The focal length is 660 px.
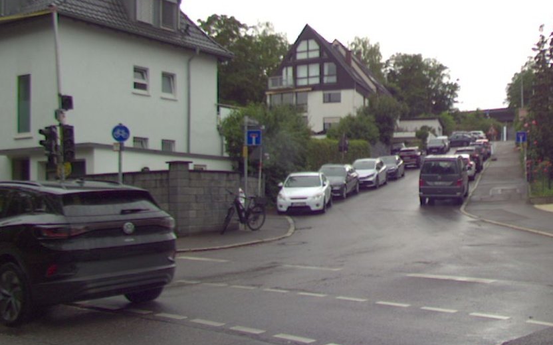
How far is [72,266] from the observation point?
6.95 meters

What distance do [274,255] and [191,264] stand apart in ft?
23.0

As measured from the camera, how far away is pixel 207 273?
765 centimetres

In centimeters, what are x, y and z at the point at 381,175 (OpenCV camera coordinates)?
(587, 15, 3658)

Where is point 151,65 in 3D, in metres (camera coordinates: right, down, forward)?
(-5.11, -4.39, 29.51)

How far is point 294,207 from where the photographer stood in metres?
24.4

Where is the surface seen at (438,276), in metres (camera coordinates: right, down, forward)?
(2.48, 1.56, 9.92)

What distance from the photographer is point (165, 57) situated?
30.1 m

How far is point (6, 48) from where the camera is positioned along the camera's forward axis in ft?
93.0

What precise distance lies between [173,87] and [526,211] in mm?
16210

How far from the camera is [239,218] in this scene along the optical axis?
62.7 ft

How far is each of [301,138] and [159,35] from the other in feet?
23.8

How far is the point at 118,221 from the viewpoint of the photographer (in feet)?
23.4

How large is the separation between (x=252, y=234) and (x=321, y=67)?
172ft

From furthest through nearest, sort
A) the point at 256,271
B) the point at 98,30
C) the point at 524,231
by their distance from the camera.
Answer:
the point at 98,30, the point at 524,231, the point at 256,271

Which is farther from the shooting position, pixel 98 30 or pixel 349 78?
pixel 349 78

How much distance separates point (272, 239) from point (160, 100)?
1381 centimetres

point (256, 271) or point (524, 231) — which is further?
point (524, 231)

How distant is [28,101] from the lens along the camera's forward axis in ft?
93.5

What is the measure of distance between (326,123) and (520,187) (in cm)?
3749

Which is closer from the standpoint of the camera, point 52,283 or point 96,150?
point 52,283

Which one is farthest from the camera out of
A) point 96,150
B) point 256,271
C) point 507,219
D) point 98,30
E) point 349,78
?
point 349,78

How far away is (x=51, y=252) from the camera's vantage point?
24.0ft
